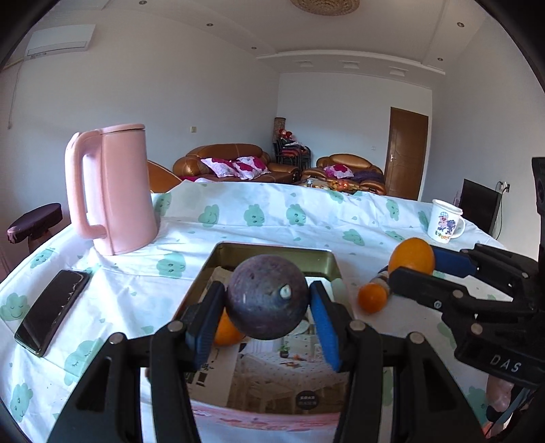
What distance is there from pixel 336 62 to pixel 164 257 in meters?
4.53

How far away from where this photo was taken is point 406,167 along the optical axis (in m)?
3.48

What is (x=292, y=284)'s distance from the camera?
0.10 metres

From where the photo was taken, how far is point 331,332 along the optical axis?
7.5 cm

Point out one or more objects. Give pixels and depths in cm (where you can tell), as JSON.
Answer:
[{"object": "dark purple passion fruit", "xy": [267, 296], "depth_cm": 9.8}, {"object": "pink kettle", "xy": [112, 191], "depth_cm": 25.9}, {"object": "metal tin tray", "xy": [273, 249]}, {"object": "black phone", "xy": [51, 314]}, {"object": "small orange", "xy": [373, 296], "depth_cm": 20.6}]

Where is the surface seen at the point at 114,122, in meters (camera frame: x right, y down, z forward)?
(-1.653, -1.197, 1.567)

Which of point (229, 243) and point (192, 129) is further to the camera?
point (192, 129)

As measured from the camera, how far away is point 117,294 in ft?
0.65

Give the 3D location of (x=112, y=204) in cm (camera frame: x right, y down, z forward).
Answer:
(-24.8, -4.5, 26.5)

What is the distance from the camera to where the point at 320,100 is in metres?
3.82

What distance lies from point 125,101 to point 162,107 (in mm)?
549

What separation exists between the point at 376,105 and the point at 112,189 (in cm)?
475.2

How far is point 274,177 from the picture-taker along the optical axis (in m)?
3.12

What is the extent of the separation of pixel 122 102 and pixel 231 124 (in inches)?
78.75

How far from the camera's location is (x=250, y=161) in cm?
311.2

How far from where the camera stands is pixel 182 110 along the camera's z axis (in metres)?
2.31

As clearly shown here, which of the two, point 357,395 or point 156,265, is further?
point 156,265
